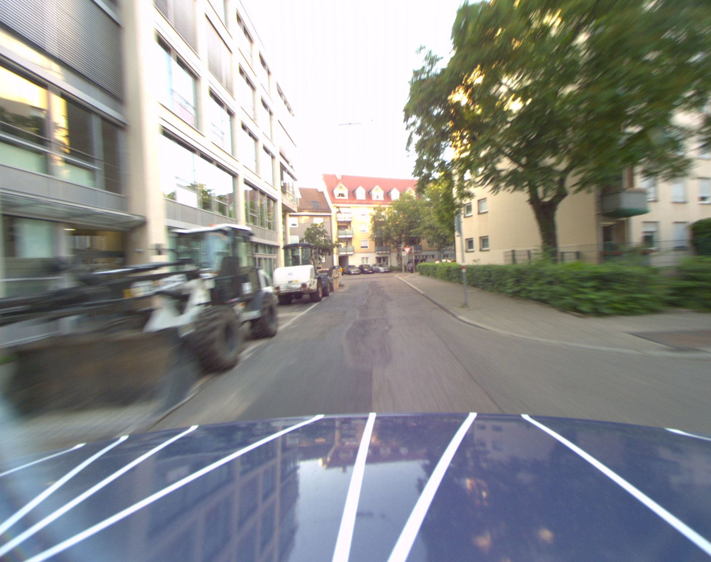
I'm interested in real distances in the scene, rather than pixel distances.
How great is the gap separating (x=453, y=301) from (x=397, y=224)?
3505cm

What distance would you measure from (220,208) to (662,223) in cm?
2468

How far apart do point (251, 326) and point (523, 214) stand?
1784 centimetres

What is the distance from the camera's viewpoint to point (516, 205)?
715 inches

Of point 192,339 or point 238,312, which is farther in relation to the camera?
point 238,312

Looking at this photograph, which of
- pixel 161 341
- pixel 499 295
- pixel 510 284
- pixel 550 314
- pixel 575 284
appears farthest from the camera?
pixel 499 295

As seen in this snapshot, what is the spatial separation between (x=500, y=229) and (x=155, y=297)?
20.3 m

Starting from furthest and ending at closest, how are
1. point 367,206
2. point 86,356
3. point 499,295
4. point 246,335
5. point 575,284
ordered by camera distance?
point 367,206 → point 499,295 → point 575,284 → point 246,335 → point 86,356

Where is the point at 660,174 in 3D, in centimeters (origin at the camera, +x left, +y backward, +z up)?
(-901, -806, 311)

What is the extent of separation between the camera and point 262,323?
20.8 feet

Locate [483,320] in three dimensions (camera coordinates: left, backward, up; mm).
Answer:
(-3444, -7805, -1057)

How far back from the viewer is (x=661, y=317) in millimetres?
6556

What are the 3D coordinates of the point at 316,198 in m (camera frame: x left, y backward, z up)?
(6.80, -52.14, 14.64)

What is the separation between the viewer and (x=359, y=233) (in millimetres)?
51297

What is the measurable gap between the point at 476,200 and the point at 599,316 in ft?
54.3

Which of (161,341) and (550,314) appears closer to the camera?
(161,341)

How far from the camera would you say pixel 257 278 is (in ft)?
23.1

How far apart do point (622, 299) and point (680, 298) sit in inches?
67.1

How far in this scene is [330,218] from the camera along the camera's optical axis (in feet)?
163

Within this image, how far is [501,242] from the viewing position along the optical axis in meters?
19.6

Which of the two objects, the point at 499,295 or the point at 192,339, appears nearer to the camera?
the point at 192,339

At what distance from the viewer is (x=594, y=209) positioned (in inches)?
544

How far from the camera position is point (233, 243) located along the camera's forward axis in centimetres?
602
